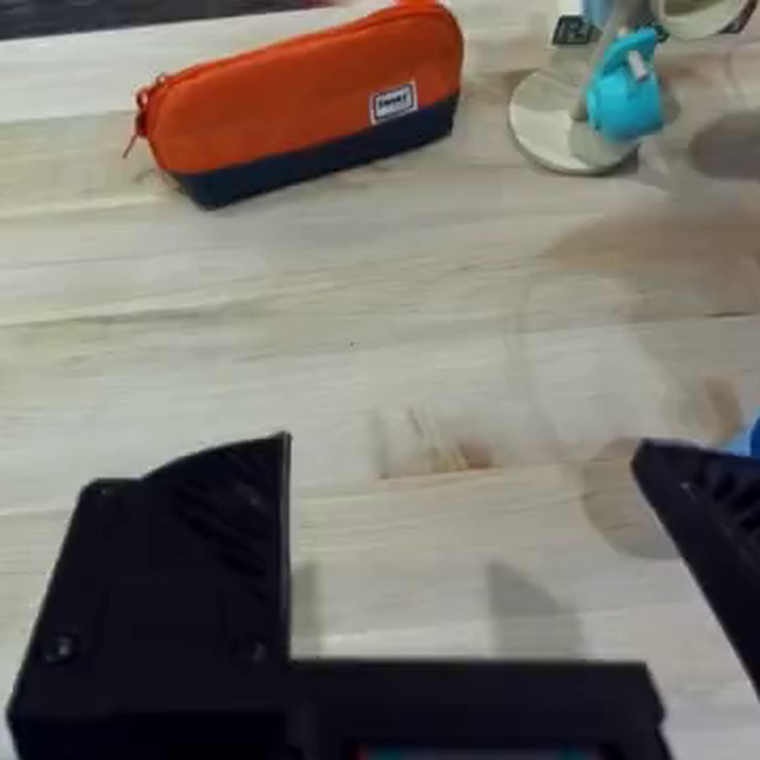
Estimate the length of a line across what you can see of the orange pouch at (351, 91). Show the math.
Actual size: about 22.8 cm
Edge pixels: (155, 154), (461, 57)
Apparent size = sqrt((461 - 155)^2 + (154 - 57)^2) = 321 px
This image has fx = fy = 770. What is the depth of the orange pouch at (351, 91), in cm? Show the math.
Distance = focal length * actual size / apparent size = 770 * 22.8 / 321 = 54.7 cm
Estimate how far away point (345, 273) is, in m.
0.551
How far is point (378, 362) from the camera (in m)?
0.523
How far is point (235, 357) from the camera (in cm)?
53.1
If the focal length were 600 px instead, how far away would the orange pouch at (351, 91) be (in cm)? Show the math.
Distance = focal length * actual size / apparent size = 600 * 22.8 / 321 = 42.6 cm
